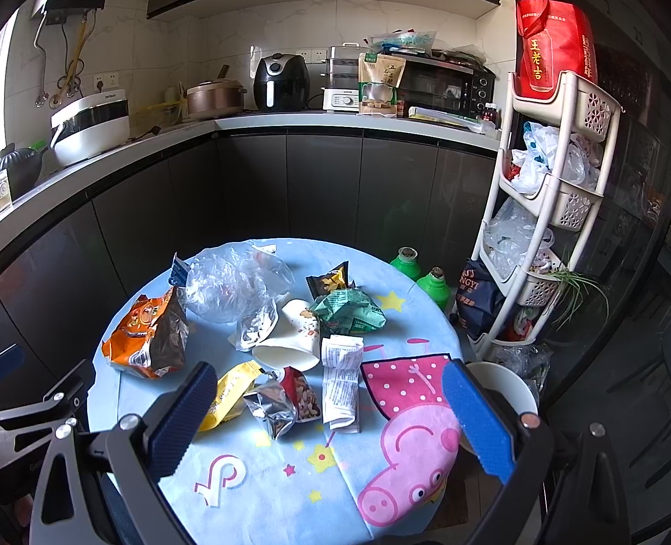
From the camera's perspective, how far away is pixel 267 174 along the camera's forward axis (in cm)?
110.5

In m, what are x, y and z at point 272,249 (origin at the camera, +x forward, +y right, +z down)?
(0.483, -0.111, -0.041)

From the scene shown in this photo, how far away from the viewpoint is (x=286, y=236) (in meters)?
1.259

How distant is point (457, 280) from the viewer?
1.332 m

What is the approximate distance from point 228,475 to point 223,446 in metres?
0.035

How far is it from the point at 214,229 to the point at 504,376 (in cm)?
118.3

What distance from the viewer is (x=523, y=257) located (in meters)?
0.721

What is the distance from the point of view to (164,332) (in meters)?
0.281

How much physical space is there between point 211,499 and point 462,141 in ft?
4.007

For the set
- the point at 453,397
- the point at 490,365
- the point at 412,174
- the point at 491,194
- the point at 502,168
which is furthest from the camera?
the point at 412,174

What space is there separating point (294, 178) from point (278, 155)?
4.71 inches

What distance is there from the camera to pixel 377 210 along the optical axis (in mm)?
1163

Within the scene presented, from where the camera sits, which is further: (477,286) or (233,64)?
(233,64)

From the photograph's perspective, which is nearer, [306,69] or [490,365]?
[490,365]

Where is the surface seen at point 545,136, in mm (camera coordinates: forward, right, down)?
(533, 580, -383)

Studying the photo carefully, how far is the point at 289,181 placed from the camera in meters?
1.117

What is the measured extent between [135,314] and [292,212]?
907 mm

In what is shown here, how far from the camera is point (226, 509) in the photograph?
0.585 feet

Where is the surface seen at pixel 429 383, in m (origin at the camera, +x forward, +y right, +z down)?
(0.314, 0.119, 0.138)

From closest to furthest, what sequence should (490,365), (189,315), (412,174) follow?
(189,315) < (490,365) < (412,174)

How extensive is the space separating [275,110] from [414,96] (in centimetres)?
66.7

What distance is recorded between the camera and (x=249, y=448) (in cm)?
24.0

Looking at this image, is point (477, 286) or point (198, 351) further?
point (477, 286)
